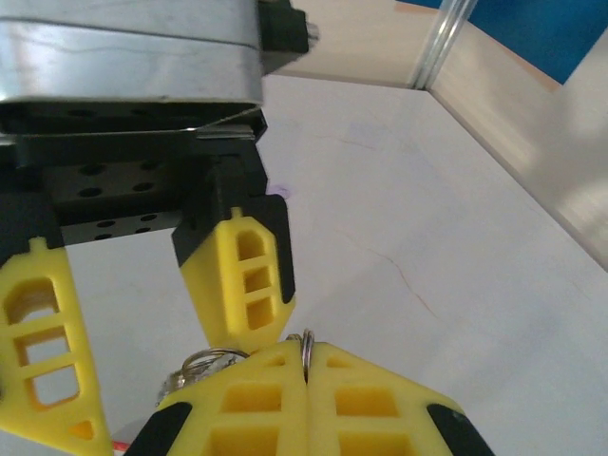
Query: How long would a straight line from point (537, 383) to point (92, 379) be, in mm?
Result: ~357 mm
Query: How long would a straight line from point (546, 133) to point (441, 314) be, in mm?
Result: ~389 mm
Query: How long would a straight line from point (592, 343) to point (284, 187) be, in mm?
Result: ~356 mm
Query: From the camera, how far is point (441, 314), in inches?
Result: ~13.8 in
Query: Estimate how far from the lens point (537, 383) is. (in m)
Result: ~0.322 m
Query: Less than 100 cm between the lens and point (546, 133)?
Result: yes
